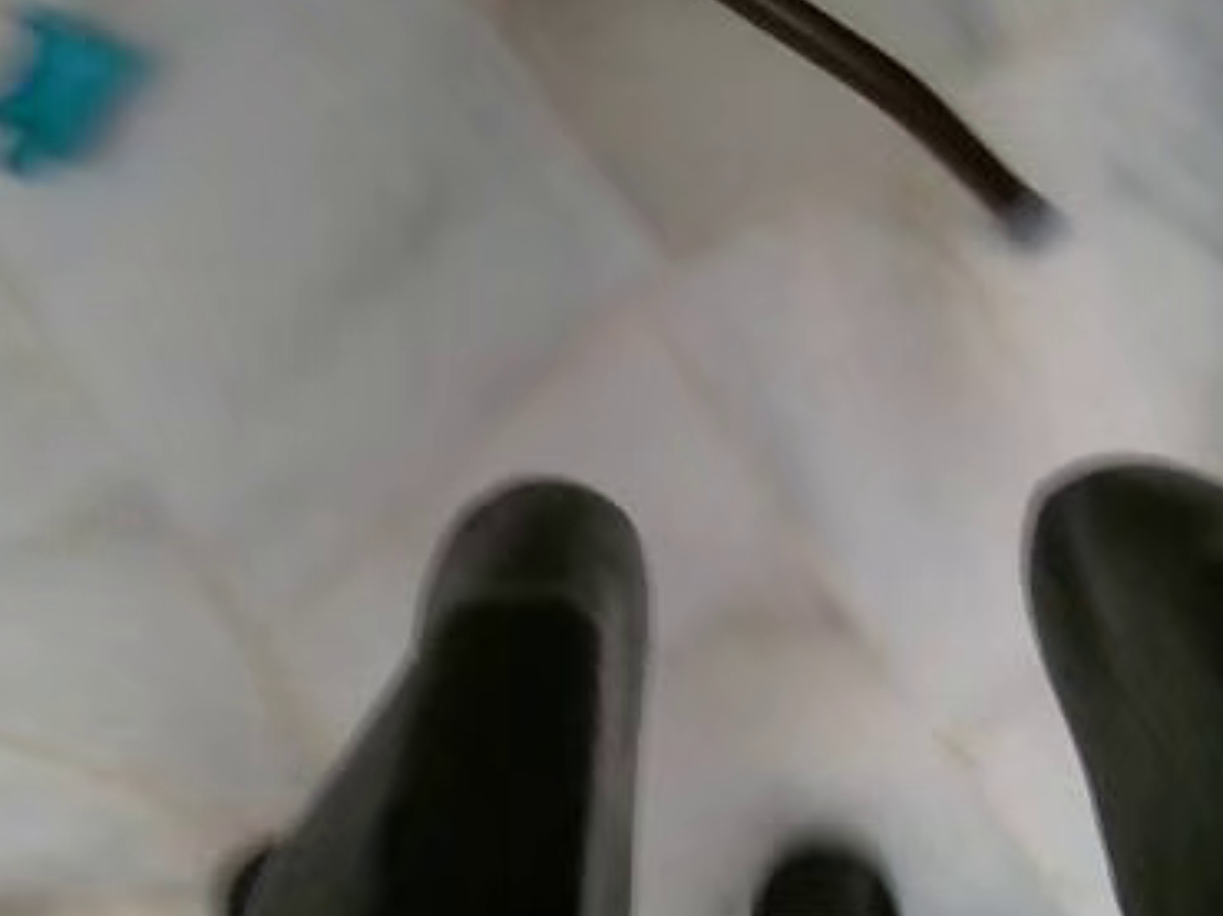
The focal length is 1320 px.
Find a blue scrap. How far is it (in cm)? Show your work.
Position in the image: (61, 94)
Opposite edges: (15, 174), (94, 21)
Size in pixels = sqrt((94 - 15)**2 + (174 - 21)**2) = 172 px
Real size ~ 10.1 cm
Distance = focal length * real size / size in pixels = 1320 * 10.1 / 172 = 77.5 cm
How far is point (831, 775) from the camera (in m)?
0.655
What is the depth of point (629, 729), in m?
0.087
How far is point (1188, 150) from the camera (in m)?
0.696
